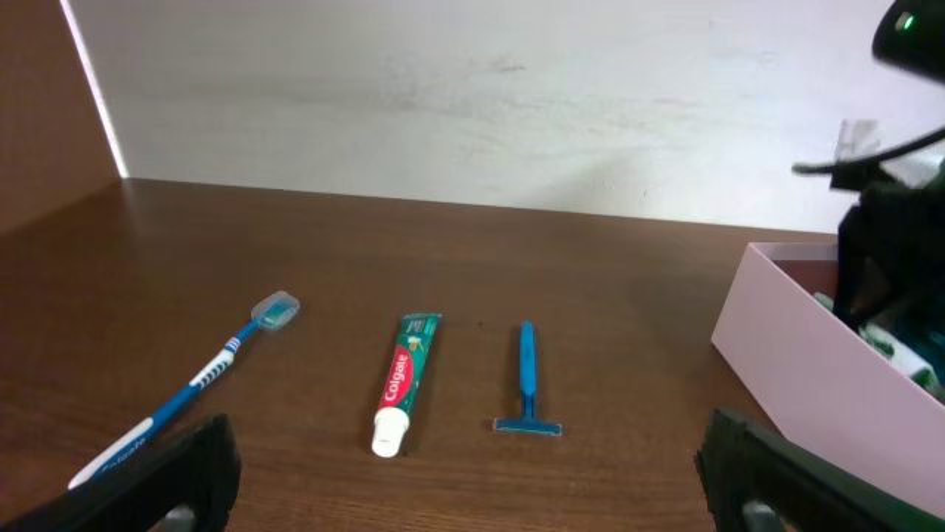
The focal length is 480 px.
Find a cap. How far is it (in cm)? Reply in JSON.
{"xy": [392, 421], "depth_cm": 28.6}
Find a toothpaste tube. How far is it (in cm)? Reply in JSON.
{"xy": [418, 324], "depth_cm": 38.0}
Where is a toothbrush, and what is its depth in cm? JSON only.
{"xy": [276, 309], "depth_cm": 39.1}
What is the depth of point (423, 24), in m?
0.526
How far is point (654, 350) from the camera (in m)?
0.388
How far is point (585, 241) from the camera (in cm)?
55.0
